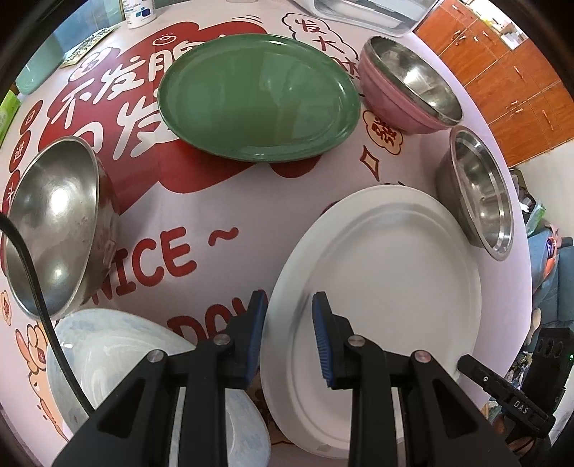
### Estimate the distance from the camera to the surface at <358, 368>.
roughly 2.7 inches

### Estimate the distance from the camera to the surface at <325, 64>.
roughly 6.6 inches

### Estimate the distance from the camera to the pale blue dish at <118, 345>.
roughly 4.1 inches

### Estimate the distance from the camera to the glossy green plate at <258, 97>.
roughly 6.3 inches

### Estimate the distance from the camera to the surface at <125, 150>.
roughly 5.2 inches

